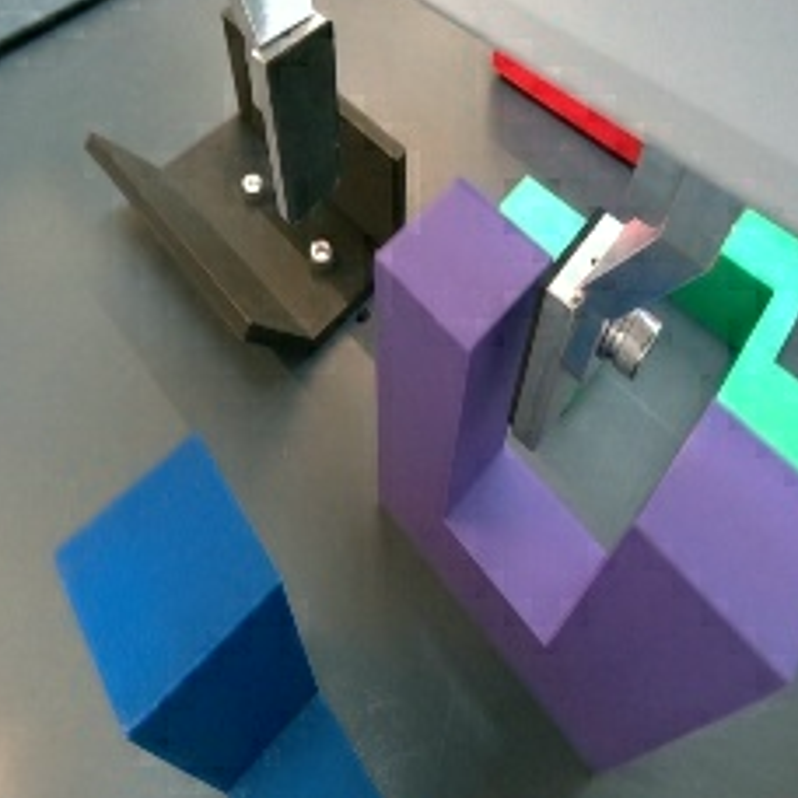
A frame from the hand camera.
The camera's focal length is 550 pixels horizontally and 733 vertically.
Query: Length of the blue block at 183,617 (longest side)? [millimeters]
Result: 64
